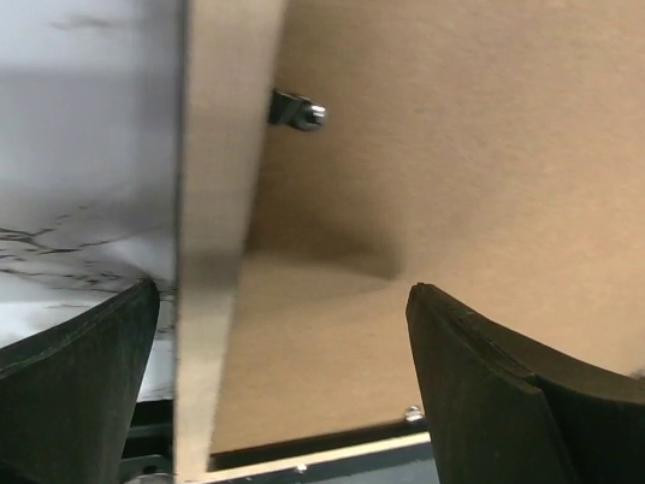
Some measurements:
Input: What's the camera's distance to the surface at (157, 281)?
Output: About 14.6 centimeters.
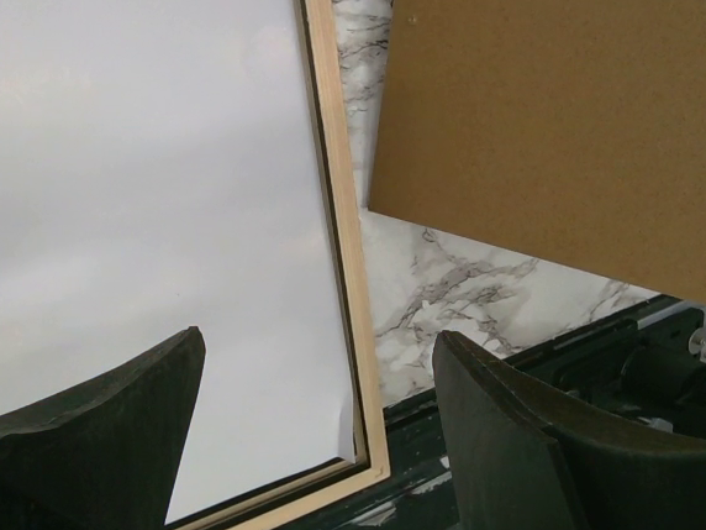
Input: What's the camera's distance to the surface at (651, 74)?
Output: About 19.3 centimeters.
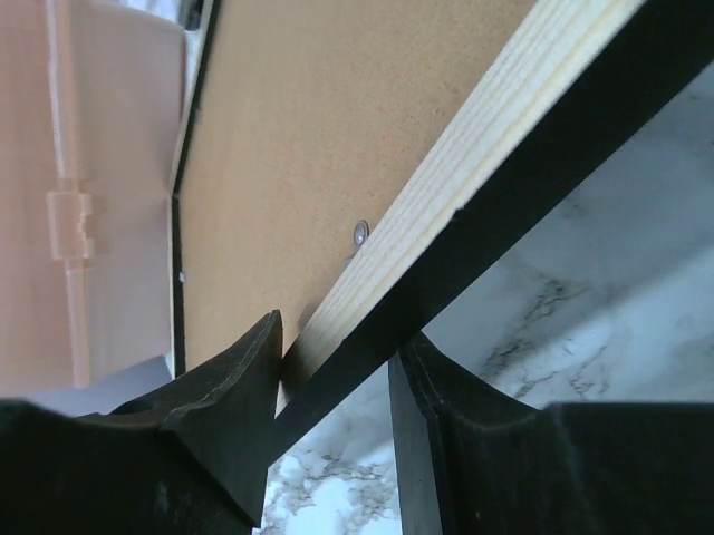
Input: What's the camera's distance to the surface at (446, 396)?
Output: About 8.0 centimeters.
